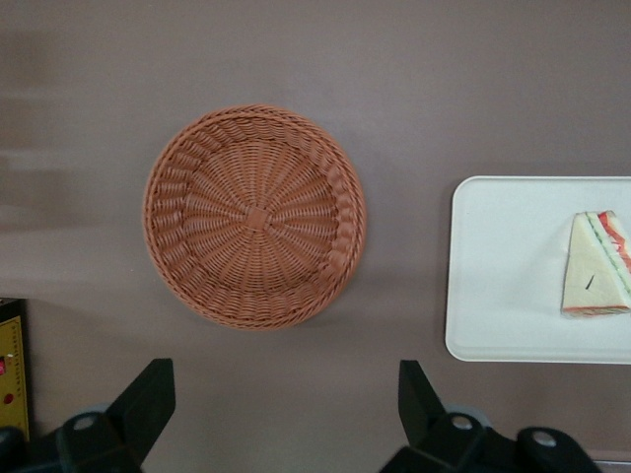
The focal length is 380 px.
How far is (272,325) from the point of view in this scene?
1.678 feet

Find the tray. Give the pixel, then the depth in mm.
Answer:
(503, 266), 540 mm

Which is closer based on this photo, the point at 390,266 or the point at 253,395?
the point at 390,266

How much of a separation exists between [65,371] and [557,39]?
85.7 centimetres

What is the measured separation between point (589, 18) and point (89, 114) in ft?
2.25

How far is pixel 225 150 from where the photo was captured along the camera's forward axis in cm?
52.6

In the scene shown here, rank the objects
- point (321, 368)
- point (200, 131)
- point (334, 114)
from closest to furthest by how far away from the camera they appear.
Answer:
1. point (200, 131)
2. point (334, 114)
3. point (321, 368)

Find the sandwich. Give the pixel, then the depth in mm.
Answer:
(596, 278), 535 mm

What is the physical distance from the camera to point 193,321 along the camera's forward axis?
0.57 meters

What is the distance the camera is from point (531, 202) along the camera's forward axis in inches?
20.69

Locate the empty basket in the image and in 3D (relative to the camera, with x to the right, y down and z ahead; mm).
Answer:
(255, 215), at (-87, -37, 534)

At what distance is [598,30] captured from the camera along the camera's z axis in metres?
0.49

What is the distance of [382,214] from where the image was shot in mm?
540

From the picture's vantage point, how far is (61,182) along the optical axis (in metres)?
0.56

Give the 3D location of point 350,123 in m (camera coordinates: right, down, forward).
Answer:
(0.044, -0.162, 0.525)

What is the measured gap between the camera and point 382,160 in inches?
20.86

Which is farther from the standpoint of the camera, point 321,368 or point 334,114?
point 321,368

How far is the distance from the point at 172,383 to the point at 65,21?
598mm

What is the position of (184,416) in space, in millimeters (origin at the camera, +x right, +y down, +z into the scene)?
(-209, 274, 597)

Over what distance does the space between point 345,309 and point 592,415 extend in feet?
1.31
